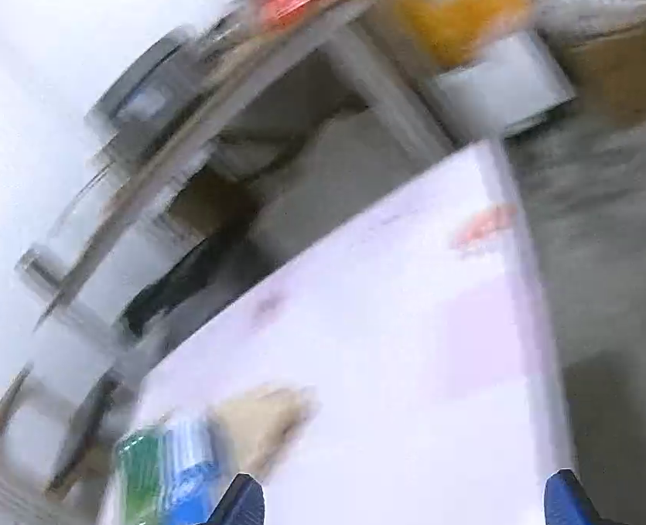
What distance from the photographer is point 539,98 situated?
4.590 feet

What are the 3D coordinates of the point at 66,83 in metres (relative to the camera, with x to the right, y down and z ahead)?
(-1.427, -1.045, 2.222)

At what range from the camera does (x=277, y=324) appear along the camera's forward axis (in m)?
0.486

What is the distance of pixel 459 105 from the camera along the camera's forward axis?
1488 millimetres

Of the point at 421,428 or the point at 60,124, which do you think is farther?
the point at 60,124

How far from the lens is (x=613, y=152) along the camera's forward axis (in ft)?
3.555

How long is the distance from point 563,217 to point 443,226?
2.702 feet

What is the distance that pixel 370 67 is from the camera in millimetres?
771

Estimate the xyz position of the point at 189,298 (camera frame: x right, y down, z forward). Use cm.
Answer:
(-38.5, 9.2, 133.5)

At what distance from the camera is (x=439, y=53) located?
1.515 metres

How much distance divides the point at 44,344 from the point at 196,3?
1.589 metres

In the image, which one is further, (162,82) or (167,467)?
(162,82)

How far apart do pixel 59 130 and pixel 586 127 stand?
2459 mm

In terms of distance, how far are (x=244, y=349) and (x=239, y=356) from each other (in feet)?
0.035

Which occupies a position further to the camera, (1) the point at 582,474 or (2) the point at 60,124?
(2) the point at 60,124

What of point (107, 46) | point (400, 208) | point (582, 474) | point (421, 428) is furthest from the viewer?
point (107, 46)

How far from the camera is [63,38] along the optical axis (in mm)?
2056

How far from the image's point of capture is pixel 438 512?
199 millimetres

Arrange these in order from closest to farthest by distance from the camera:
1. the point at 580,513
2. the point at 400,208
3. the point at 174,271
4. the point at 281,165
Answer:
1. the point at 580,513
2. the point at 400,208
3. the point at 174,271
4. the point at 281,165

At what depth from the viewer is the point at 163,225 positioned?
1.869 metres

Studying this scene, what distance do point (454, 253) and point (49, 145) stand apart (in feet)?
8.172

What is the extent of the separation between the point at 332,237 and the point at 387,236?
113 mm

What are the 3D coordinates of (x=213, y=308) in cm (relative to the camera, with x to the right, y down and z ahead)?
(-31.2, 12.0, 132.9)
